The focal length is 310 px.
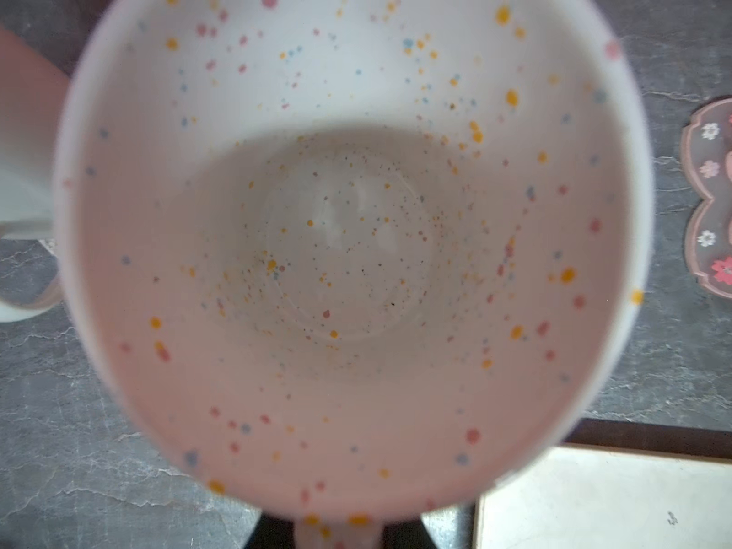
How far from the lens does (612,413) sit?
0.710ft

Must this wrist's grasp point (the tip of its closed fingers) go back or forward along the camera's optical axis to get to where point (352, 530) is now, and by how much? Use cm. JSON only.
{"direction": "back", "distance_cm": 3.6}

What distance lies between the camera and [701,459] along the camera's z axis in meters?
0.210

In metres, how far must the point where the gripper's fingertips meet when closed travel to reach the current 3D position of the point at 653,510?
0.242

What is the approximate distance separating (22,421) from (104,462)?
0.062 m

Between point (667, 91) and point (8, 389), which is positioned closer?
point (8, 389)

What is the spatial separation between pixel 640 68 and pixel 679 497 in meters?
0.259

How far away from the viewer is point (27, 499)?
18.7 cm

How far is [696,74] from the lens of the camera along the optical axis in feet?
0.725

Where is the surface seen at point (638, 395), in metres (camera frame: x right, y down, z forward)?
(0.175, 0.073, 0.218)

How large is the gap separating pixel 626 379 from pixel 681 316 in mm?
53

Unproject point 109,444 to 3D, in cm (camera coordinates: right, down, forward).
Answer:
(-17.2, 10.6, 19.1)

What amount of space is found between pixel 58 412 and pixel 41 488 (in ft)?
0.160

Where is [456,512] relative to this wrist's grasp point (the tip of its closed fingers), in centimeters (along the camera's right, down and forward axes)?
(6.7, 9.4, 11.2)

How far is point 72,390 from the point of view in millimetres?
189

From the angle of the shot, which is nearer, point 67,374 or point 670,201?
point 67,374

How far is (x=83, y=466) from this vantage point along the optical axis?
7.47 inches

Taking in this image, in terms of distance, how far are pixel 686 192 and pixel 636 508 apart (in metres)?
0.193

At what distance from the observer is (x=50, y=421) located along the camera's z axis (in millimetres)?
188

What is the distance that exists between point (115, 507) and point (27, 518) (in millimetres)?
60

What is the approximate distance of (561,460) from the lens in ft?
0.690

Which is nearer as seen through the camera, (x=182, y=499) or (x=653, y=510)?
(x=182, y=499)

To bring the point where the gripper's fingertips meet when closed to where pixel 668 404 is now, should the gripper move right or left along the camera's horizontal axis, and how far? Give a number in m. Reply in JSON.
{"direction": "right", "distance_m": 0.203}

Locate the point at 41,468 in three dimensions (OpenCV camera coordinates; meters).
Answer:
(-0.218, 0.122, 0.188)

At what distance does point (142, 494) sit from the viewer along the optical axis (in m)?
0.193
